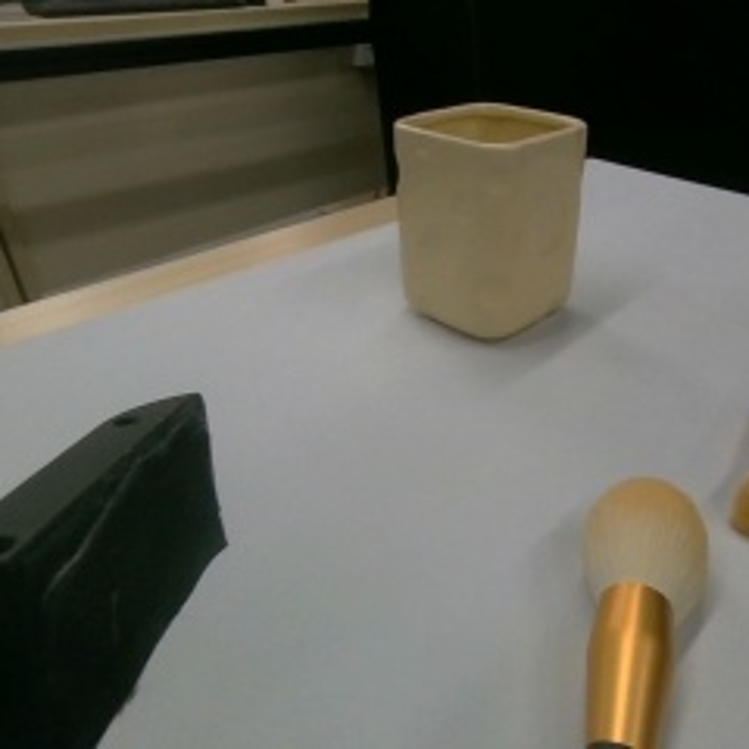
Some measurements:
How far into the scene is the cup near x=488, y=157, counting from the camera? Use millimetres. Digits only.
316
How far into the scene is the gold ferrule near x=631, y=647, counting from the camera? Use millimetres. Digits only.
185
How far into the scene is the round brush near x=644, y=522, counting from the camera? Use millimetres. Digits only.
212
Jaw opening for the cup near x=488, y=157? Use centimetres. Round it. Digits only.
10
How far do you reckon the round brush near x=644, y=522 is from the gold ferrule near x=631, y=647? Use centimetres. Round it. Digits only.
4
